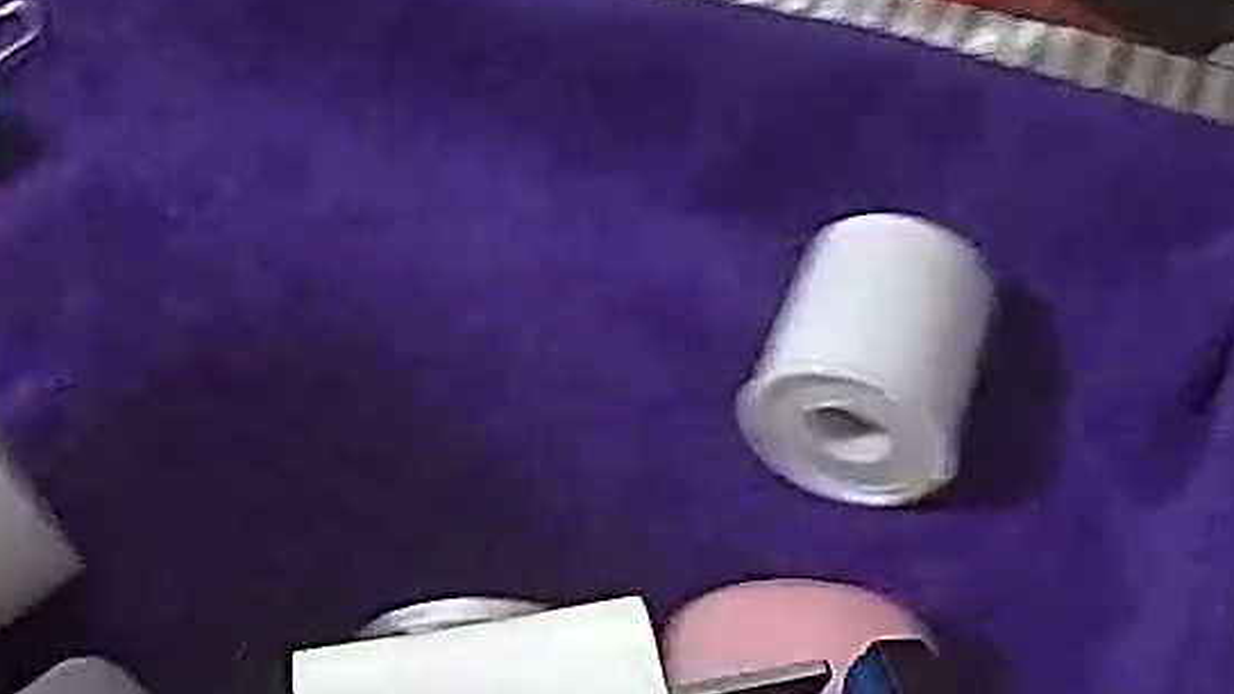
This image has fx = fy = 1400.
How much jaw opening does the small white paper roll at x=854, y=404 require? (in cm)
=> My estimate is 2.9 centimeters.
